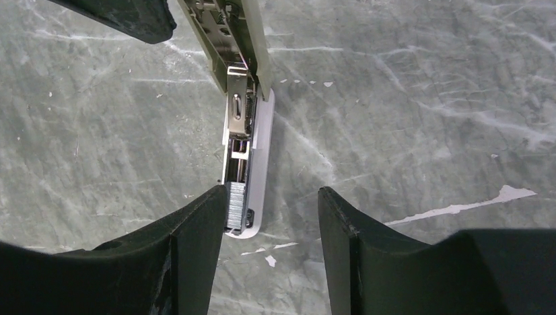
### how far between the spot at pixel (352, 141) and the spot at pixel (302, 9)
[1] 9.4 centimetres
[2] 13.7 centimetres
1

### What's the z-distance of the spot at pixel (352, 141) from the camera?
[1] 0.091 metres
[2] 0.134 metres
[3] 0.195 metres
3

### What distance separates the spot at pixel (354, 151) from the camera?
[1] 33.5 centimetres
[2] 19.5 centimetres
2

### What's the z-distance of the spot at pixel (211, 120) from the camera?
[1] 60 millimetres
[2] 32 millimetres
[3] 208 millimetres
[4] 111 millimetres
3

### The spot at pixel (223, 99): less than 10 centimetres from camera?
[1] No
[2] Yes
1

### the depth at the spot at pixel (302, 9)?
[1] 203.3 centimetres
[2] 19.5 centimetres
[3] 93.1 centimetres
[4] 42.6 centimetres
2

